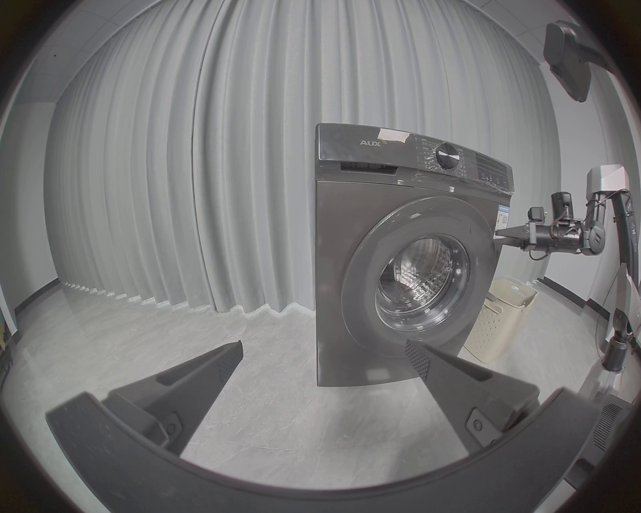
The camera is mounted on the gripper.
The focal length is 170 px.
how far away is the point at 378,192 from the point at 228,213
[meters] roughly 0.758 meters
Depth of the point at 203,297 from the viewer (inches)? roughly 39.1 inches
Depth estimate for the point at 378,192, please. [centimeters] roughly 33.9 centimeters
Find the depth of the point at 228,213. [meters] roughly 0.810 meters
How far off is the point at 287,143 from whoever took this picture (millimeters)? roughly 758 millimeters
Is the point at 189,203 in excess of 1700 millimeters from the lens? no
